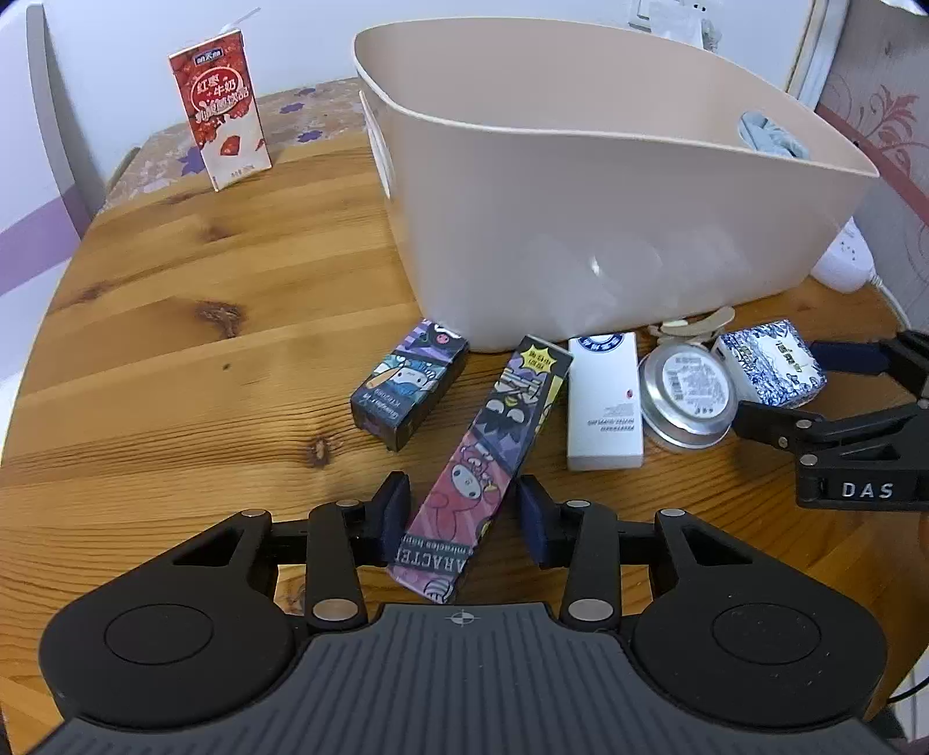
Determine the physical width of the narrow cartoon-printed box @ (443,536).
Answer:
2.1 centimeters
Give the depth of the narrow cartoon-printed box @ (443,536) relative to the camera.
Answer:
12.9 centimeters
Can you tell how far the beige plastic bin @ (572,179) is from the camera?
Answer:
11.2 centimeters
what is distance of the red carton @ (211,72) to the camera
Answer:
21.1 centimeters
